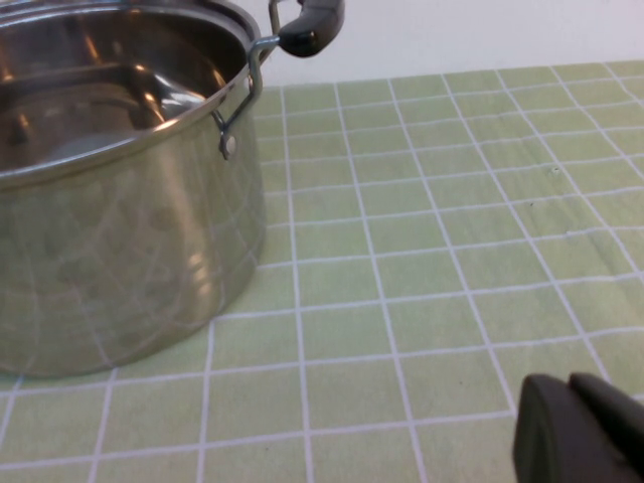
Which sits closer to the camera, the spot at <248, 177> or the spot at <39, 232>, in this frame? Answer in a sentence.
The spot at <39, 232> is closer to the camera.

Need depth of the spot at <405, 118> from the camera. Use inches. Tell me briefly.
Roughly 19.5 inches.

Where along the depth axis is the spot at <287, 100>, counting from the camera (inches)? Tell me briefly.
About 20.4 inches.

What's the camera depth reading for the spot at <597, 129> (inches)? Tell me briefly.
Somewhere near 19.0 inches.

